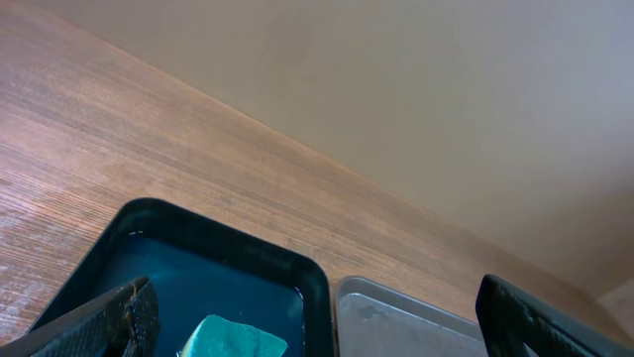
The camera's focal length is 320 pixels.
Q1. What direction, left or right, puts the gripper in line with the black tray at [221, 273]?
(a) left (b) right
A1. a

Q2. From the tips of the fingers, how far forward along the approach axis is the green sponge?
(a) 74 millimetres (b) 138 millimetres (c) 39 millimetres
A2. a

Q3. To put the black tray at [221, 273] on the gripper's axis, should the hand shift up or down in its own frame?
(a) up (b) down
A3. b

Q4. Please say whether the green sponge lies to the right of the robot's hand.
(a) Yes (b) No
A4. b

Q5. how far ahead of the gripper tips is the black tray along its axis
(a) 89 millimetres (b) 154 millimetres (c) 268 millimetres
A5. b

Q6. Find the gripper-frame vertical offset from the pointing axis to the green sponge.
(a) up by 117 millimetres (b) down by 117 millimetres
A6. b

